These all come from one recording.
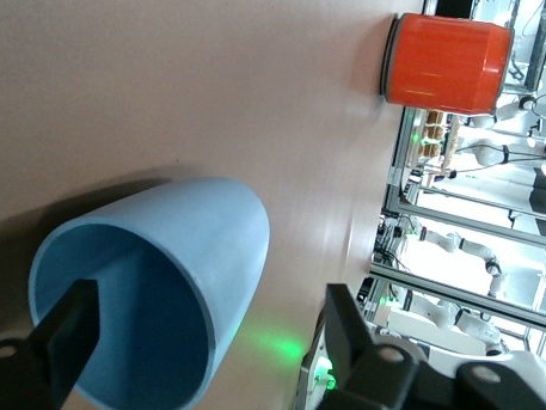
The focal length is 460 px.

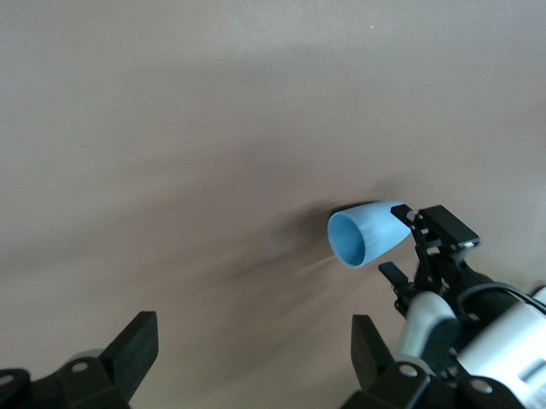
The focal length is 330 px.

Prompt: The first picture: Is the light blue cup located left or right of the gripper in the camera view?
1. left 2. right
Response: 1

